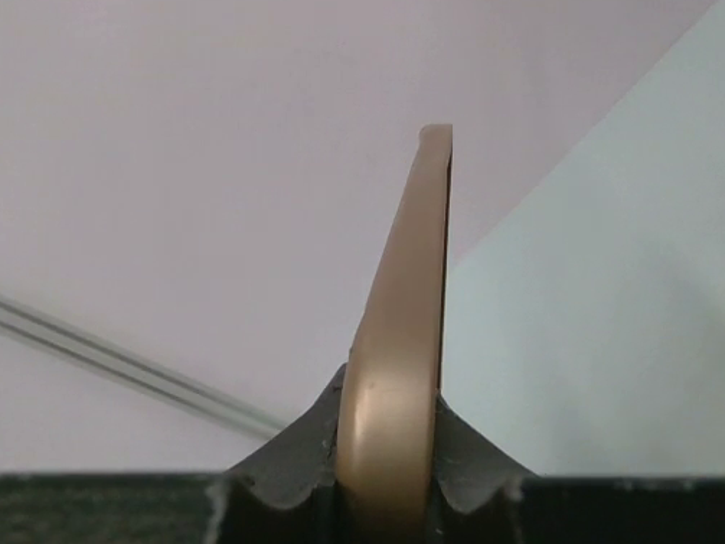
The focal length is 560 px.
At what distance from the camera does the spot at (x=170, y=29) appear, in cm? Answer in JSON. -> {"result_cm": 55.9}
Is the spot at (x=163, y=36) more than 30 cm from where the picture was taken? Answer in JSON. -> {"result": true}
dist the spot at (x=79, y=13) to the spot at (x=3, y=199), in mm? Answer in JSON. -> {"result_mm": 228}
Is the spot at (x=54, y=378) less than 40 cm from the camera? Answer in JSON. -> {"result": false}
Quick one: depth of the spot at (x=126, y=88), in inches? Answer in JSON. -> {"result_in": 23.0}
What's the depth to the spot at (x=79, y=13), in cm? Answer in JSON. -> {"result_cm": 54.9}
